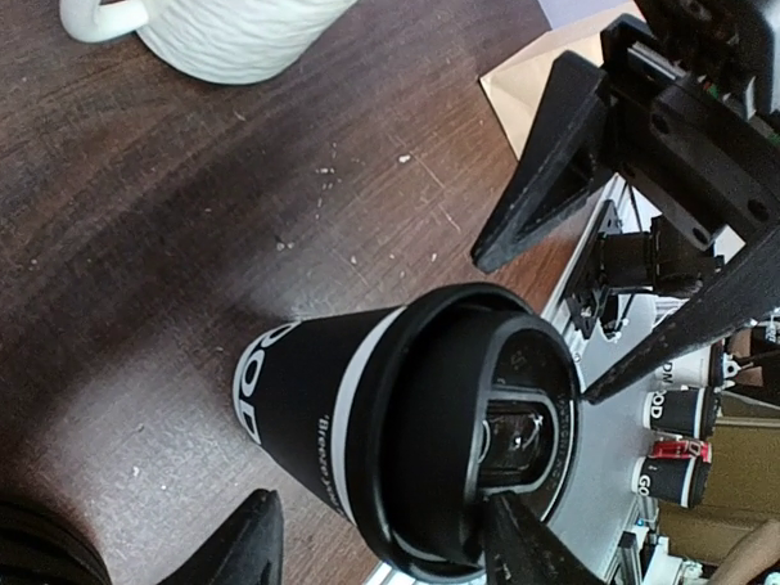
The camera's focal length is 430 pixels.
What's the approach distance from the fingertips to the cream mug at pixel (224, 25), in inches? 4.0 inches
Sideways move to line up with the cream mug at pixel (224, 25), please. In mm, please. Left 62 millimetres
